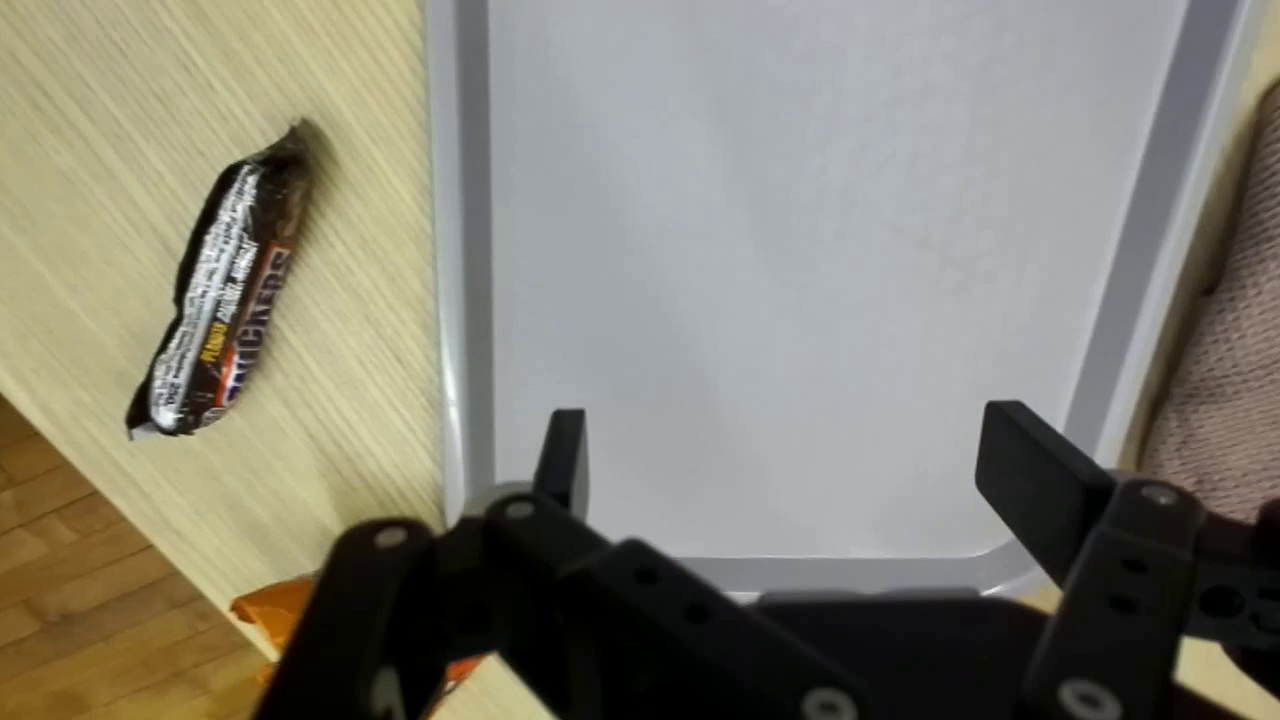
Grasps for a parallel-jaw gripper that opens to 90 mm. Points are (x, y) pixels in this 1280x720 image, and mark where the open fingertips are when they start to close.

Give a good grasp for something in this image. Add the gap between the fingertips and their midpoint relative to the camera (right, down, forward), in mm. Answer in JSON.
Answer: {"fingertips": [[172, 261], [297, 319]], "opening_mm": 50, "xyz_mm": [-164, -24, 291]}

